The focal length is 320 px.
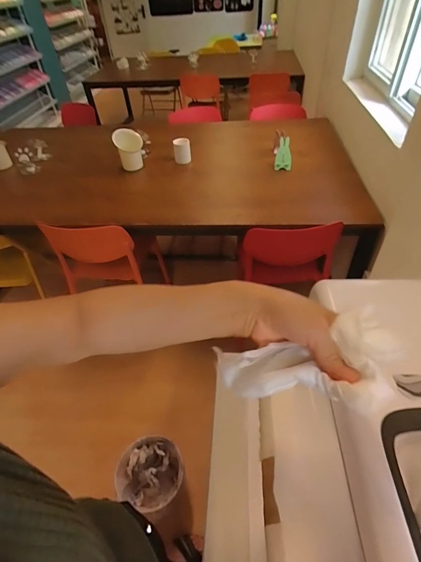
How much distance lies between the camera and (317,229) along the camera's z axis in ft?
3.81

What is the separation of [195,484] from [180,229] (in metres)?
1.04

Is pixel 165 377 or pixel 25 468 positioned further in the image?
pixel 165 377

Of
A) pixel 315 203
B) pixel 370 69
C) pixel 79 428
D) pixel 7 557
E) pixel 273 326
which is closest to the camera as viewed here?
pixel 7 557

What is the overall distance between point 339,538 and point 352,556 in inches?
0.70

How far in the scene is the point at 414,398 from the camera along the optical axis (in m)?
0.35

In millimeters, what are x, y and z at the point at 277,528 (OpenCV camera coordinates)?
(78, 286, 368)

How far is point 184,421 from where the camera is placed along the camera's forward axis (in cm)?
144.3

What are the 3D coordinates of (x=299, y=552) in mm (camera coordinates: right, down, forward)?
(97, 295, 345)

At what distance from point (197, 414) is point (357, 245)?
1003 mm

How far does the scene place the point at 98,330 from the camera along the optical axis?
360mm

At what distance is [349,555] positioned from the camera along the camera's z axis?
321 millimetres

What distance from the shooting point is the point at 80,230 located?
1.23 m

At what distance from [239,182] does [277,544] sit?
4.729 feet

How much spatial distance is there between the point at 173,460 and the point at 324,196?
4.143 ft

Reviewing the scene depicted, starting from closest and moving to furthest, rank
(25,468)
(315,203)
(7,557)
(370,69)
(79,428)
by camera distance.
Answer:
(7,557) → (25,468) → (315,203) → (79,428) → (370,69)

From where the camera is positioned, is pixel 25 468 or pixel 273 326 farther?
pixel 273 326

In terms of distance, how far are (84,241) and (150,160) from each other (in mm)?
623

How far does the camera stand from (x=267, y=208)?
4.339 feet

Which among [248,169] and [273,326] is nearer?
[273,326]

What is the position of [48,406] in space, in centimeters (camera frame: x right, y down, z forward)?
(-79.1, 60.9, 154.4)

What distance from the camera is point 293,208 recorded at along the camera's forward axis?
1292 mm

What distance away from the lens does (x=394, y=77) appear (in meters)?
1.37
